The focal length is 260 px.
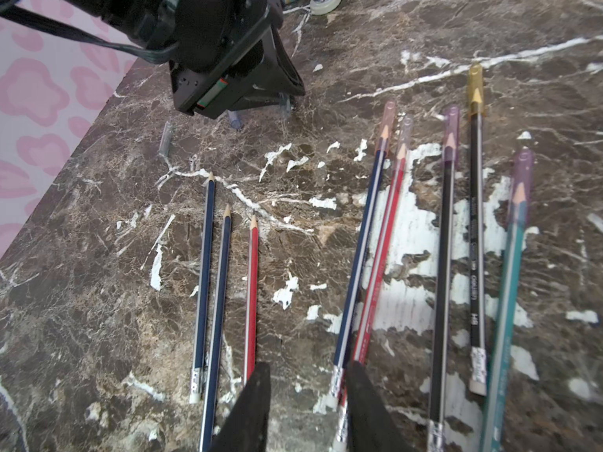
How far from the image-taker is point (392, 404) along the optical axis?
0.14 meters

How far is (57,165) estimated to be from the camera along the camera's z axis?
454 millimetres

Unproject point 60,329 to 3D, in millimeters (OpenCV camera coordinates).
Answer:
(-232, 93, 256)

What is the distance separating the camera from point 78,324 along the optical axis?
25.0cm

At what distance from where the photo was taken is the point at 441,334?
13.8 cm

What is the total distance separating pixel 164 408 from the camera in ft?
0.61

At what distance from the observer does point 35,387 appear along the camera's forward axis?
238 mm

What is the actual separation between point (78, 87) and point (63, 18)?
0.10m

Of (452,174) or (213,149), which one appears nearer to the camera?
(452,174)

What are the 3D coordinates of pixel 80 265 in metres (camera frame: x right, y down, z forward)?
(-0.235, 0.039, 0.284)

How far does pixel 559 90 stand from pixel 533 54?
37 mm

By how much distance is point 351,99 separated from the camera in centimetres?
23.6

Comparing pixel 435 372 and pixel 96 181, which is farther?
pixel 96 181

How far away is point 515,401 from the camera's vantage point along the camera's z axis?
122 millimetres

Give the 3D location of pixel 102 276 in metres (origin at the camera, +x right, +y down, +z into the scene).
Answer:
(-0.197, 0.047, 0.264)

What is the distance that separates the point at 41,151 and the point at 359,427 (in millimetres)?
594

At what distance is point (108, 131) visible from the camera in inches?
15.22

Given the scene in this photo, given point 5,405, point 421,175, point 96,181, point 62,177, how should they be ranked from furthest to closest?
point 62,177
point 96,181
point 5,405
point 421,175

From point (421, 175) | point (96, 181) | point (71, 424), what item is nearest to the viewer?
point (421, 175)

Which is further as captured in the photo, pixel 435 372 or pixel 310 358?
pixel 310 358

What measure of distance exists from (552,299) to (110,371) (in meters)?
0.30

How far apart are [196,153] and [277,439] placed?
25.2 centimetres

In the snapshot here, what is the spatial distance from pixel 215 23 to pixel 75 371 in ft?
0.92
